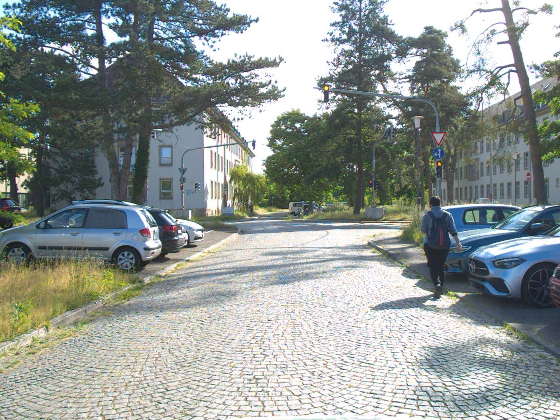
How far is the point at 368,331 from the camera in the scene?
6774mm

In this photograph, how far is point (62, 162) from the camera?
62.9 m

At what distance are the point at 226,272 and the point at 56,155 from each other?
4718 cm

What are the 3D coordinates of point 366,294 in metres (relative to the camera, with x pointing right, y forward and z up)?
(1.45, 9.46, -1.36)

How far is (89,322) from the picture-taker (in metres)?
8.01

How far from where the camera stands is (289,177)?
230ft

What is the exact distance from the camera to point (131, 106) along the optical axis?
112ft

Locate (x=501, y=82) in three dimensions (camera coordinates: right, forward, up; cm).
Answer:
(1294, 3237, 709)

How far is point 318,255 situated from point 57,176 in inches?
2076

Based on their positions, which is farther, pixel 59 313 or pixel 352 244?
pixel 352 244

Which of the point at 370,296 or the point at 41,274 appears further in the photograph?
the point at 41,274

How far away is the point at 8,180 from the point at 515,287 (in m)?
53.5

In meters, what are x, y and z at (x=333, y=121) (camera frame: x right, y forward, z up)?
(5.18, 54.94, 8.22)

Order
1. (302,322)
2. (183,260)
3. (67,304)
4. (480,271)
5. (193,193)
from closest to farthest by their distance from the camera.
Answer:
(302,322) < (67,304) < (480,271) < (183,260) < (193,193)

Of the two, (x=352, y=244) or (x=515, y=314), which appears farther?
(x=352, y=244)

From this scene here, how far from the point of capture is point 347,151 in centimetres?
5523

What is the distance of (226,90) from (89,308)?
23.9 m

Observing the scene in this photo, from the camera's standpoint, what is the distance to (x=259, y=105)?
33.1 meters

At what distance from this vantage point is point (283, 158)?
68.8 meters

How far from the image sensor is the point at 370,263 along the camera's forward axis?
48.7 feet

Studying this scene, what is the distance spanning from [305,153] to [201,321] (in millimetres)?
61025

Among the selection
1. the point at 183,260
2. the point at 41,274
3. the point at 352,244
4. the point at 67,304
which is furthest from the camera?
the point at 352,244

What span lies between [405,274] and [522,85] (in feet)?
75.1
